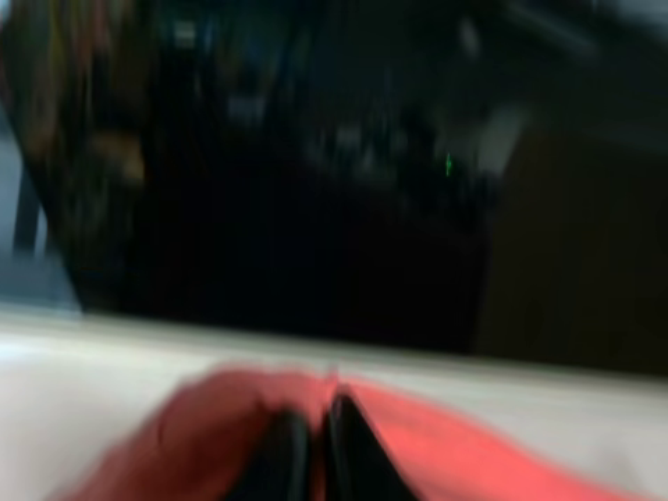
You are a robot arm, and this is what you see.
[request] From the point at (361, 29), how far is the point at (523, 188), in metres?
[reply] 0.384 m.
[request] distance camera the point at (523, 188)
I need it in metres.
[reply] 0.798 m.
[request] Tell me the distance from the camera to the point at (650, 27). I need it in metres.
[reply] 0.765 m.
[request] how far is it the point at (650, 27) to the point at (345, 46)
I need it in metres.
[reply] 0.517 m.
[request] I'd like the distance from the camera to the point at (131, 137). I need it in metres.
[reply] 0.688 m.
[request] Is it more than 0.4 m from the camera to the point at (397, 56)? True or false?
[reply] True.
[request] Depth estimate for the point at (345, 46), please. I need it in metres.
[reply] 0.699 m.
[request] Give the depth of the point at (586, 75) relative to the camera. I need it in metres.
[reply] 0.774 m.
